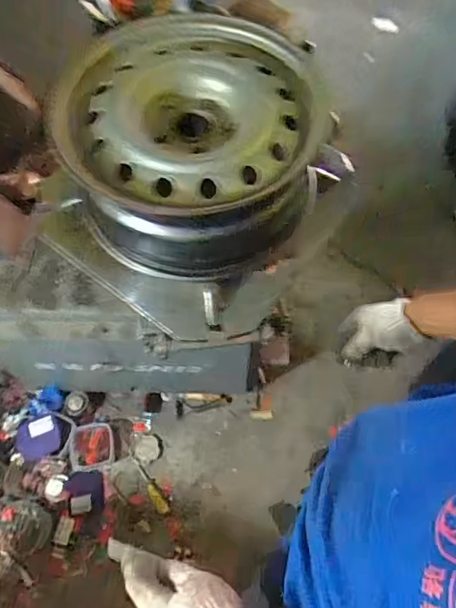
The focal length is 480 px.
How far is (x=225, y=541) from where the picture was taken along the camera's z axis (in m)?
1.326

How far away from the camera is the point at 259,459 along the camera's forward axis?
1.401 m

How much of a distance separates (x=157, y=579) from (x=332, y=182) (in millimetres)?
774

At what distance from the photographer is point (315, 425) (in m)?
1.408

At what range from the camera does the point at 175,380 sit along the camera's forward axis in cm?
131.6

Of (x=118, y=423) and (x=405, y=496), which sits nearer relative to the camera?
(x=405, y=496)

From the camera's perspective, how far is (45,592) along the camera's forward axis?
1.251m

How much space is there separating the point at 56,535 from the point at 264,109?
3.806 ft

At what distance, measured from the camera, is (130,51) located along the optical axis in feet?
2.624

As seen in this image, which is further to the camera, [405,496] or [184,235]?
[184,235]

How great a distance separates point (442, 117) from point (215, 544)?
1.656m

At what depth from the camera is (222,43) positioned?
83.2 centimetres

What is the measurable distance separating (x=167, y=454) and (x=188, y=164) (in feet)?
3.151

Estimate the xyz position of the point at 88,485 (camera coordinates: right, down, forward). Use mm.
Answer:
(-385, 498, 1334)

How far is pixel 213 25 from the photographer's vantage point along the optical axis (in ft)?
2.727

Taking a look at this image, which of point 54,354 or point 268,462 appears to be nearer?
point 54,354

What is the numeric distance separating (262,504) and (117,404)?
511 millimetres

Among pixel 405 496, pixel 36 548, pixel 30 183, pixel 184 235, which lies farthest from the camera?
pixel 36 548

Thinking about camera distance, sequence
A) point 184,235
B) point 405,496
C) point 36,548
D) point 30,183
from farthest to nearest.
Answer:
1. point 36,548
2. point 30,183
3. point 184,235
4. point 405,496

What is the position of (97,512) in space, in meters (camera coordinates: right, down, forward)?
(-0.353, 0.565, 1.311)

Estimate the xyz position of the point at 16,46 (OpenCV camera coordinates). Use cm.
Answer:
(-59.4, -72.2, 136.4)

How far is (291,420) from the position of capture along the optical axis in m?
1.424

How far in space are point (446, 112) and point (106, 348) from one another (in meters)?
1.496
